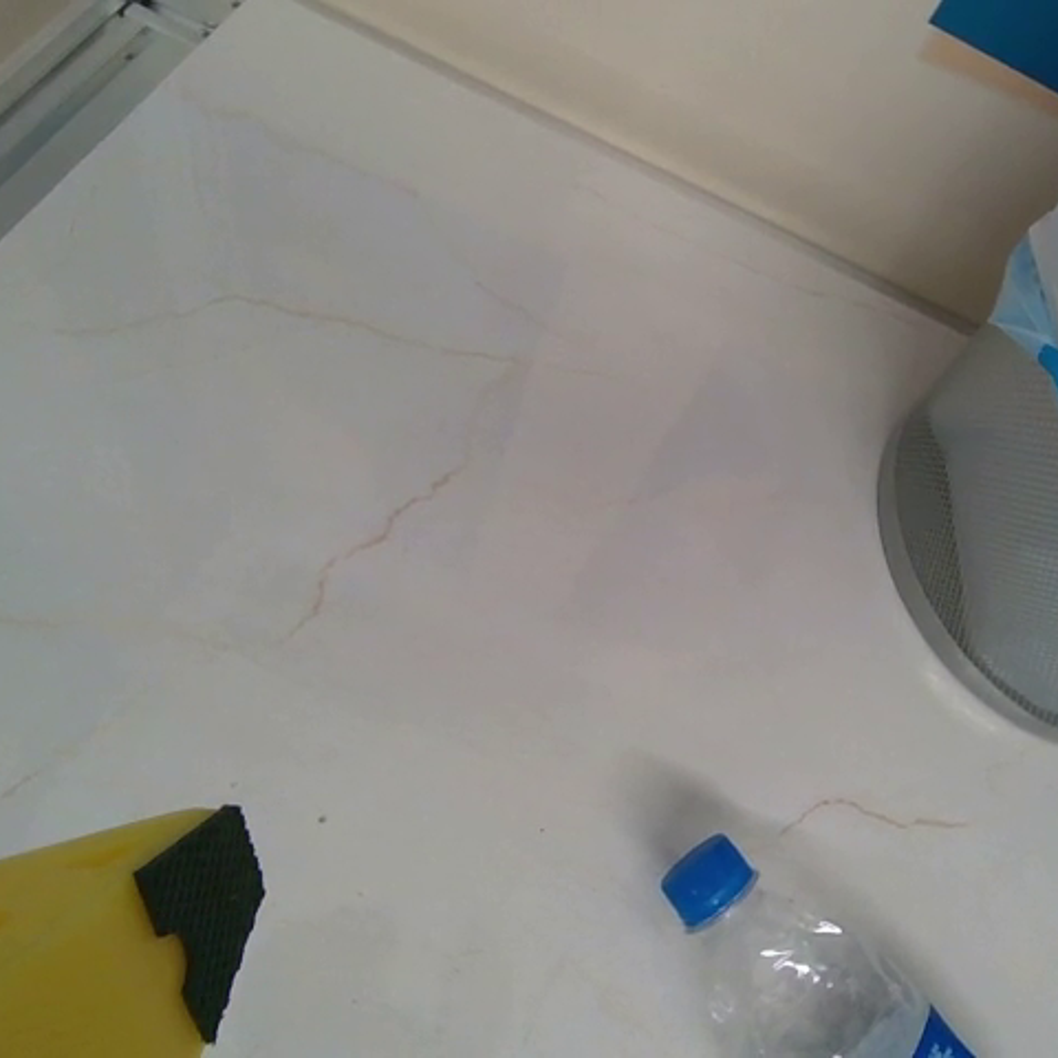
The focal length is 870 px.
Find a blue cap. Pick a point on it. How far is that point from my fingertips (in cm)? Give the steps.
Where the fingertips would meet: pixel (674, 850), depth ~ 9.4 cm
Blue cap: pixel (710, 880), depth ~ 29.3 cm
Ahead = object depth - fingertip depth = 29.3 - 9.4 = 19.9 cm
Right of the fingertips ~ 1.6 cm
Down from the fingertips ~ 8.5 cm
Total distance = sqrt(ahead**2 + right**2 + down**2) = sqrt(19.9**2 + 1.6**2 + 8.5**2) = 21.7 cm
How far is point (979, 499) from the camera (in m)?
0.38
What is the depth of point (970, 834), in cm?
37.7
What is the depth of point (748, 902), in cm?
33.2
